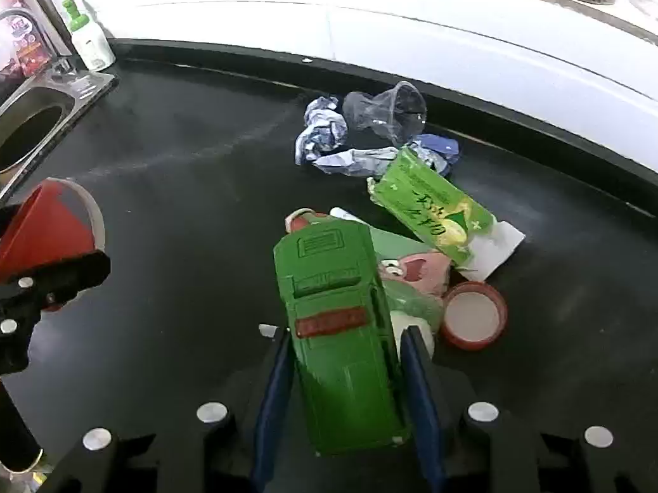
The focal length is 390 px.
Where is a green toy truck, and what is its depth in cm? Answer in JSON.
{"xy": [340, 324], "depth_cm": 11.4}
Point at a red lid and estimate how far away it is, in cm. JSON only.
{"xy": [473, 315], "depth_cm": 28.5}
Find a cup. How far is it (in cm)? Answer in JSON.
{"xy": [42, 236], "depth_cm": 13.5}
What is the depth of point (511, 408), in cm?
25.2
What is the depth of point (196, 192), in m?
0.40
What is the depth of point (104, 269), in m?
0.16
